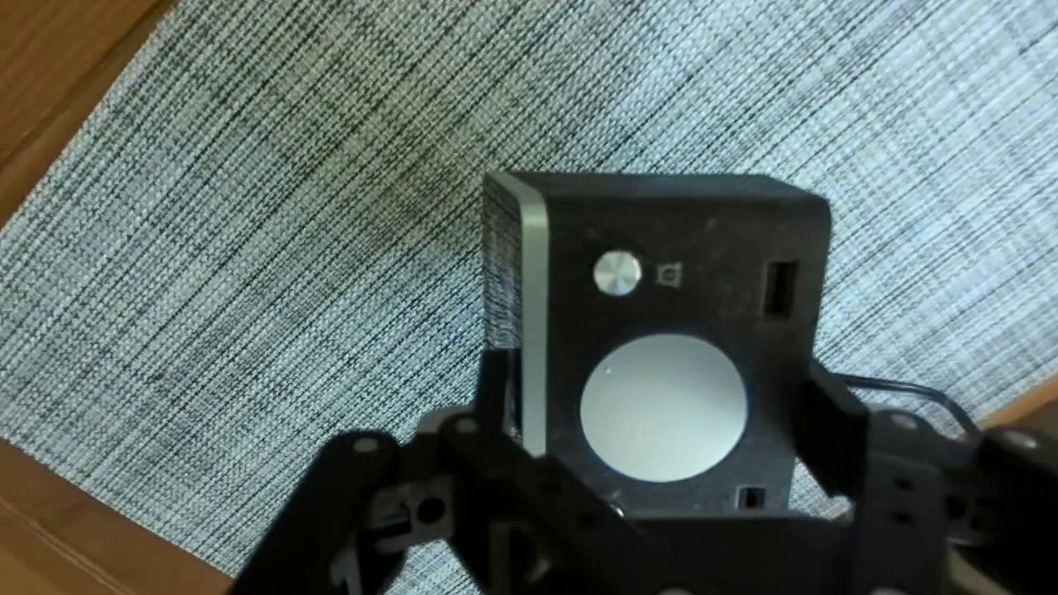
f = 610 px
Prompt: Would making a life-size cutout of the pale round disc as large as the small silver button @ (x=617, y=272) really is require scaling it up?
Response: no

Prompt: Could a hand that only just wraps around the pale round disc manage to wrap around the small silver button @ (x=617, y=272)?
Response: yes

